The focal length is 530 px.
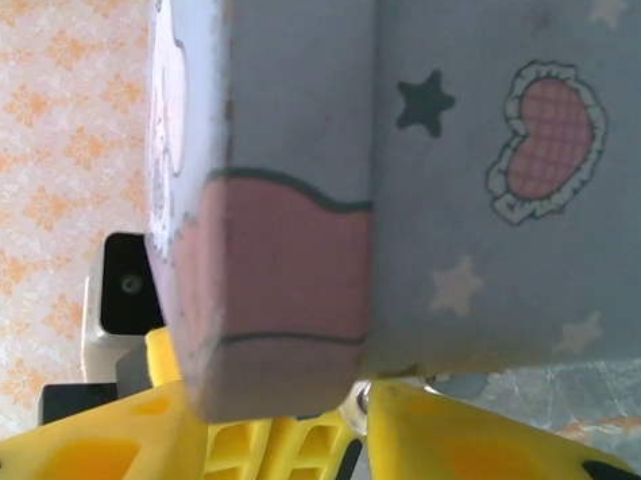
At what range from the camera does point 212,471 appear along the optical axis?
4.94 inches

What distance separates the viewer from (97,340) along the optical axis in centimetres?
19.1

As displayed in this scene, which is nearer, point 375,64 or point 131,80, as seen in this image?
point 375,64

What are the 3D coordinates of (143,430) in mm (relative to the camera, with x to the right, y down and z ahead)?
(-24, 26, 73)

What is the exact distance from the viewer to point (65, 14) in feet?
2.263

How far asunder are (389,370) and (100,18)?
2.574ft

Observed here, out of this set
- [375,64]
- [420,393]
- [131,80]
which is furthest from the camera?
[131,80]

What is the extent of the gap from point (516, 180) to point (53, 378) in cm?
71.7

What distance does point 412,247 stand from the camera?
0.059m

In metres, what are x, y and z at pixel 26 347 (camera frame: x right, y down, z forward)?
(-0.370, 0.135, 0.647)

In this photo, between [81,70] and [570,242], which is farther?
[81,70]

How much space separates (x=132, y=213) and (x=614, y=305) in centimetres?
69.6

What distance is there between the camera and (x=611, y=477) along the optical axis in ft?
0.215

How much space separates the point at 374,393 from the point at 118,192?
0.674m

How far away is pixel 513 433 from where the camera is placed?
2.95 inches

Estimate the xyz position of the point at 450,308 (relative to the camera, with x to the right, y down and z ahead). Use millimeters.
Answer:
(15, 8, 62)

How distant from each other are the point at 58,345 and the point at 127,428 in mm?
668

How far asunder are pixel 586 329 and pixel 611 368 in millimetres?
79

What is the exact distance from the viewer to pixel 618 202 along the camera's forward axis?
0.063m

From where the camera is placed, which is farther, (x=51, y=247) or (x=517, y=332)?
(x=51, y=247)

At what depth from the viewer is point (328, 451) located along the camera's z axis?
14.2 cm

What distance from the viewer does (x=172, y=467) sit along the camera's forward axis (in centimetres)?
6.8

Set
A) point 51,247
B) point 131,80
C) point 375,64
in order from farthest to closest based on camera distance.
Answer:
point 131,80
point 51,247
point 375,64
